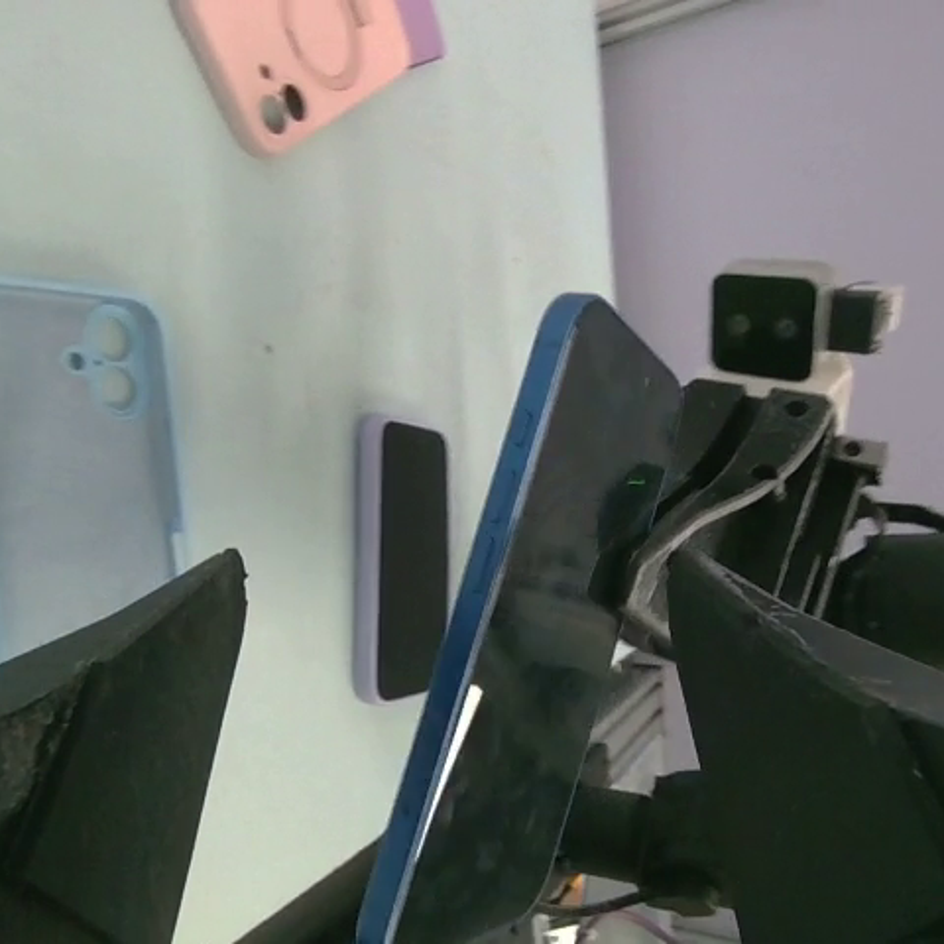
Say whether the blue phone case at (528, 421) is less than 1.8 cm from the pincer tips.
no
